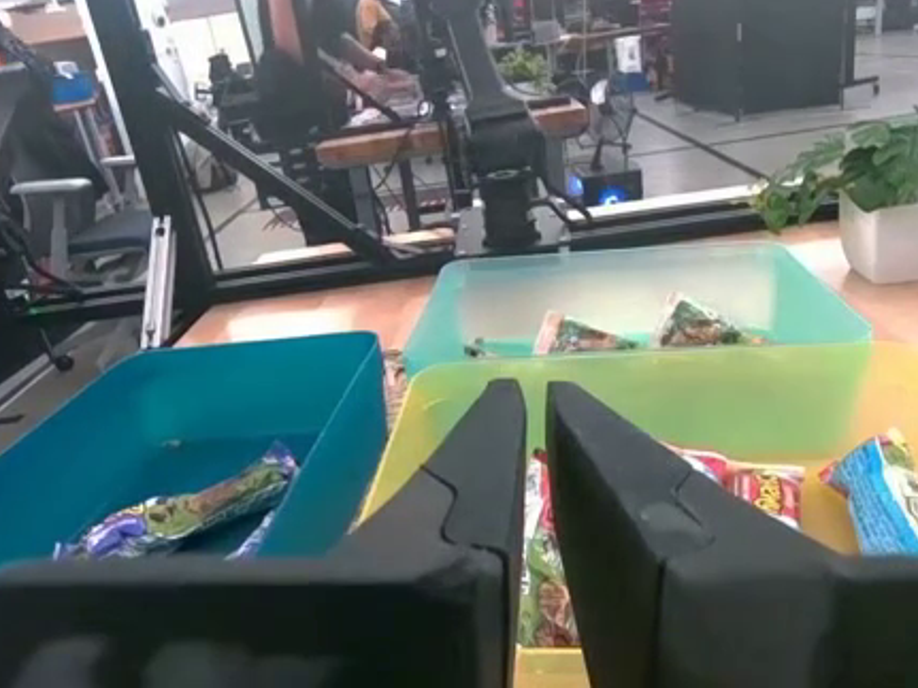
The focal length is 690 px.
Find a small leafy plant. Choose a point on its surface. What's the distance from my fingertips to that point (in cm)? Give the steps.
Where the fingertips would meet: at (546, 424), depth ~ 10.9 cm
Small leafy plant: at (874, 162), depth ~ 52.2 cm
Forward = object depth - fingertip depth = 52.2 - 10.9 = 41.3 cm
Right of the fingertips ~ 28.9 cm
Down from the fingertips ~ -12.7 cm
Straight-line distance = sqrt(forward**2 + right**2 + down**2) = sqrt(41.3**2 + 28.9**2 + (-12.7)**2) = 52.0 cm
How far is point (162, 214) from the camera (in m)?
0.743
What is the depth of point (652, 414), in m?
0.363
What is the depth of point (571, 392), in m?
0.097
